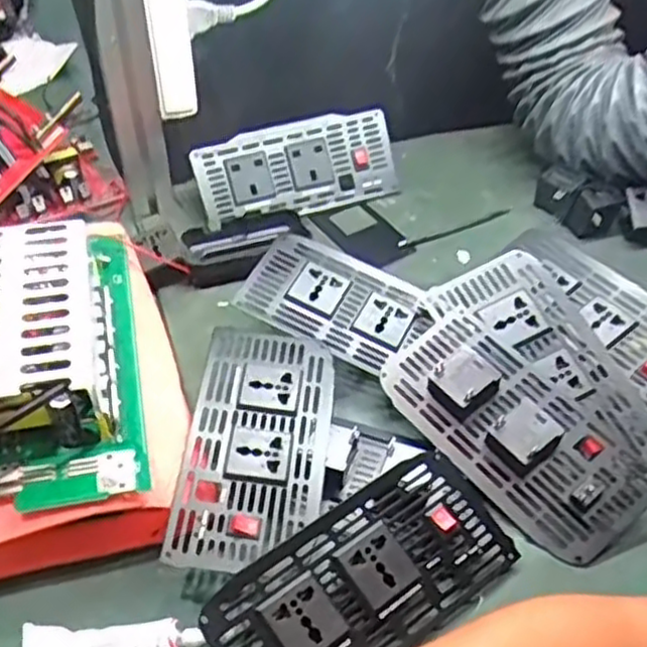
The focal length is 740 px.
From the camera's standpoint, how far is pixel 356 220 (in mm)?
701

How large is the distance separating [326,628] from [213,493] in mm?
113

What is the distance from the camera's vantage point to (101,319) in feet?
1.62

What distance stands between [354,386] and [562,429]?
15.4 cm

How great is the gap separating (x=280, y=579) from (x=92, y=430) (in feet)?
0.50

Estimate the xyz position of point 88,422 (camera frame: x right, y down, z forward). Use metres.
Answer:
(-0.147, 0.062, 0.447)

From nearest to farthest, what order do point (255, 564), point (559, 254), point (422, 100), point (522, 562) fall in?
1. point (255, 564)
2. point (522, 562)
3. point (559, 254)
4. point (422, 100)

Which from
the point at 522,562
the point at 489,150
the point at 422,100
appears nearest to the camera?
the point at 522,562

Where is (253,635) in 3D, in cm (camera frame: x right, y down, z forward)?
(-3.9, 17.5, 38.9)

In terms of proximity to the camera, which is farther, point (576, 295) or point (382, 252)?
point (382, 252)

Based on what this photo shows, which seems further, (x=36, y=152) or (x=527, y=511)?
(x=36, y=152)

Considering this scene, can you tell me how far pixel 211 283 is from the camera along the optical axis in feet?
2.08

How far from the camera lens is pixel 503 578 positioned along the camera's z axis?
1.468ft

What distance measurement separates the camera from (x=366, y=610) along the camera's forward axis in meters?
0.41

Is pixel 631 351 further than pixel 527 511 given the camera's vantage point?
Yes

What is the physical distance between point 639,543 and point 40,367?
386 millimetres

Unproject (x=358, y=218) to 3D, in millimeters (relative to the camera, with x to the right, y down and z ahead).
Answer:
(30, -92, 701)

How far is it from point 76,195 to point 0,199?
7.6 centimetres

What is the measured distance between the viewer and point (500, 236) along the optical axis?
0.67 m

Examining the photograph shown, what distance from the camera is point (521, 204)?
72.1 cm

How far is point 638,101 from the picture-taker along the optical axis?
2.138ft

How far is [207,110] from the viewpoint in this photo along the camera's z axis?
73.2 centimetres

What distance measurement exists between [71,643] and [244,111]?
521 millimetres
